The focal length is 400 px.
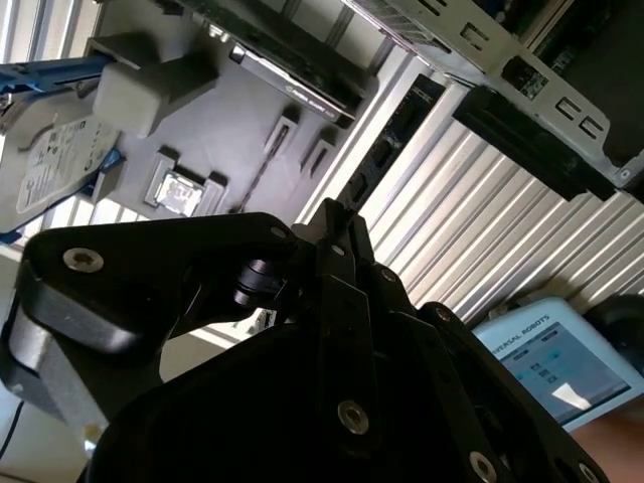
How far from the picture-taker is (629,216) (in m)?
0.381

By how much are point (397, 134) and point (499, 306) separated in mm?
353

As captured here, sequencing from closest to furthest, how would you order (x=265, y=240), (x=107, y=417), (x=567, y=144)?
1. (x=107, y=417)
2. (x=265, y=240)
3. (x=567, y=144)

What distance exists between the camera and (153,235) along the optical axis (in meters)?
0.086

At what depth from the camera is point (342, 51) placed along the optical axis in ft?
1.026

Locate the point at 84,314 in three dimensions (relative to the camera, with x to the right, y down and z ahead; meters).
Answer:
(-0.039, 0.012, 0.064)

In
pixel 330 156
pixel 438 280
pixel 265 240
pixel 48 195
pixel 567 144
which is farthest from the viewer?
pixel 438 280

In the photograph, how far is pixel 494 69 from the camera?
163 mm

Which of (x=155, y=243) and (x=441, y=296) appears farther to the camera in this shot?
(x=441, y=296)

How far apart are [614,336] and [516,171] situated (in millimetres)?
237

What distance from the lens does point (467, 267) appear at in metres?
0.410

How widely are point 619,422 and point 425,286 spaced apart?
411 mm

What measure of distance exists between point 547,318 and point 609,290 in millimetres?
94

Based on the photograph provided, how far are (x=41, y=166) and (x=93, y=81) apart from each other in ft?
0.208

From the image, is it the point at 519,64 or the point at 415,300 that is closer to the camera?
the point at 519,64

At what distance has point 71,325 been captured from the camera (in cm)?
6.6

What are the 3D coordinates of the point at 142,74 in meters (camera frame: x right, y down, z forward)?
(-0.090, -0.084, 0.199)

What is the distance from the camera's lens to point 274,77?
0.250m

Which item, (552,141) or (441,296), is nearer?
(552,141)

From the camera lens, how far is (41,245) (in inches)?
2.76

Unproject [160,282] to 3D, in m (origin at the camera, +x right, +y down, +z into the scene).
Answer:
(-0.030, 0.008, 0.075)

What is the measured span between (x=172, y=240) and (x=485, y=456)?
0.239 feet

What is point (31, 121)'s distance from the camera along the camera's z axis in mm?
213
